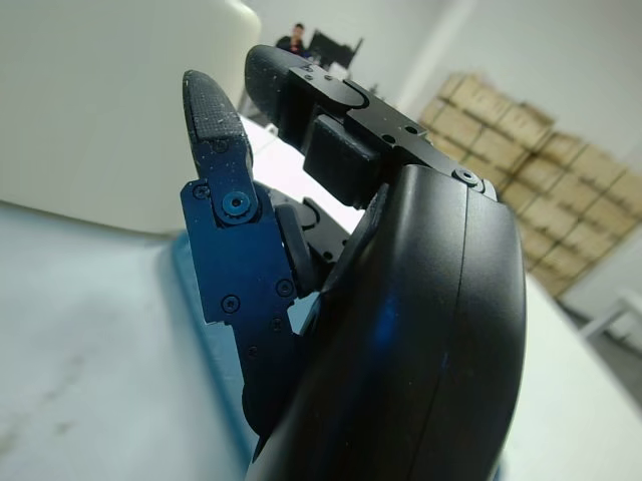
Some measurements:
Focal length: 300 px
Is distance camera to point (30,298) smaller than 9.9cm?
no

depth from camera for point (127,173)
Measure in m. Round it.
0.19

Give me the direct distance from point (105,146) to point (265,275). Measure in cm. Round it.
17

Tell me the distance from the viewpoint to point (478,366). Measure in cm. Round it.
5

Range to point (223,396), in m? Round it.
0.16

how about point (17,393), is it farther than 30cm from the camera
no

